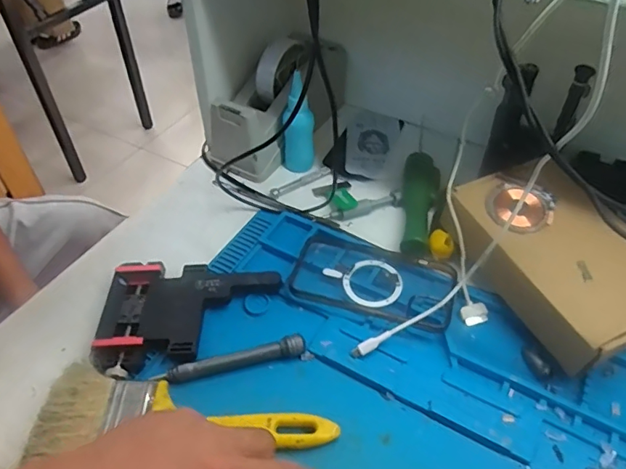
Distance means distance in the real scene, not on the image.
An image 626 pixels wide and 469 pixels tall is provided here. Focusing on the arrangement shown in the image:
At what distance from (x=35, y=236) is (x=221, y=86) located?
424mm

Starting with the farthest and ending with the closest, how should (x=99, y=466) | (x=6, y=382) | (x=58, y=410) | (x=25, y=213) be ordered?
(x=25, y=213) → (x=6, y=382) → (x=58, y=410) → (x=99, y=466)

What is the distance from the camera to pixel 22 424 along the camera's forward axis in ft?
1.300

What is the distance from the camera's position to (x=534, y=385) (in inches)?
16.10

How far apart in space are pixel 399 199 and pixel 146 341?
0.993 ft

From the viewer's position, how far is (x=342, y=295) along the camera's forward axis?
1.530ft

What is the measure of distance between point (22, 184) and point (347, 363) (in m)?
1.592

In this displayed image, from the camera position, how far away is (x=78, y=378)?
0.392 m

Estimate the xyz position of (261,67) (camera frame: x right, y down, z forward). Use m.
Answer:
(-0.061, -0.196, 0.589)

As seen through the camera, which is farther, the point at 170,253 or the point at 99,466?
the point at 170,253

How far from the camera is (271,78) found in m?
0.582

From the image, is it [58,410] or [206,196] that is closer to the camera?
[58,410]

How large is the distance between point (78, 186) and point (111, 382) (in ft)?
4.992

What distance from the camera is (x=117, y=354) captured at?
41.7 centimetres

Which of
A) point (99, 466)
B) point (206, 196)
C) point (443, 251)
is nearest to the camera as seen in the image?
point (99, 466)

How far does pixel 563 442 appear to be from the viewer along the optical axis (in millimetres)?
381

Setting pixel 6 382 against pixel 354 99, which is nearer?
pixel 6 382

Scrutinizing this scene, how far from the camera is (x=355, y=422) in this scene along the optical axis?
0.396m

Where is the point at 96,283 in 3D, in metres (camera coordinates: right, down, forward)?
(-0.212, 0.048, 0.489)

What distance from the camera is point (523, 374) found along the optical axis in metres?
0.415

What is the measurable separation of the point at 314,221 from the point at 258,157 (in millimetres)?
102

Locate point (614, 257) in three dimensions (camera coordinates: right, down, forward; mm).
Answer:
(259, 20, 430)

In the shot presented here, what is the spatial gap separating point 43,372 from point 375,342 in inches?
11.08
